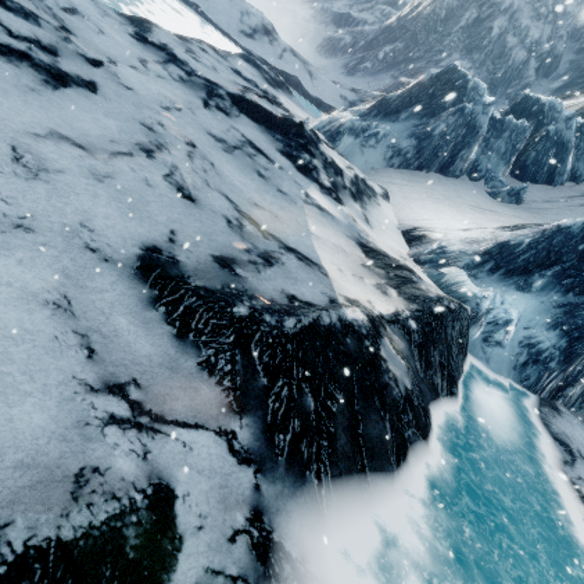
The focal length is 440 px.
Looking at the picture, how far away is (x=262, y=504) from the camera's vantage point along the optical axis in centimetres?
494

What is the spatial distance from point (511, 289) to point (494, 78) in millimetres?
57759

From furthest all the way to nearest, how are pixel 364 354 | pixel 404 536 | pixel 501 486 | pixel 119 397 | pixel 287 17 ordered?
pixel 287 17 → pixel 501 486 → pixel 364 354 → pixel 404 536 → pixel 119 397

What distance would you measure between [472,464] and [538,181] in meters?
26.5

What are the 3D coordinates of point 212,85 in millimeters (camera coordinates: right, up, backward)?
(-2913, 7371, -15712)

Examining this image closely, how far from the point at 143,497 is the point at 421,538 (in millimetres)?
4782

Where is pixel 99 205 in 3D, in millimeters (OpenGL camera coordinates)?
(-3059, 1349, -6683)

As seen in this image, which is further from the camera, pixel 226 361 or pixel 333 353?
pixel 333 353

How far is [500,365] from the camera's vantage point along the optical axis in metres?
15.1

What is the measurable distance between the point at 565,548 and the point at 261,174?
1155 cm

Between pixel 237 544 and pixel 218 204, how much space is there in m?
6.61

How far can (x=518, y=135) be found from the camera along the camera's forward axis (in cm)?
3014

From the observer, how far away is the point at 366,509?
248 inches

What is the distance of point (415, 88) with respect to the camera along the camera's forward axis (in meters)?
28.3

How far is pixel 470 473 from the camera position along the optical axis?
31.2 feet

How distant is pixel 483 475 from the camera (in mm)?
9858

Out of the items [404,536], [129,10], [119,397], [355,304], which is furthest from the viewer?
[129,10]

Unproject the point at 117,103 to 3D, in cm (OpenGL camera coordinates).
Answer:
(-424, 452, -1028)

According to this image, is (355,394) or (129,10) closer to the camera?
(355,394)

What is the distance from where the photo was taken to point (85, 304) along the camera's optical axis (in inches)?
207

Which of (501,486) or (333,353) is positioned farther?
(501,486)

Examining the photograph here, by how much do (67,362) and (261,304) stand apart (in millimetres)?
3085

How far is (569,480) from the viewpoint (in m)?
12.0
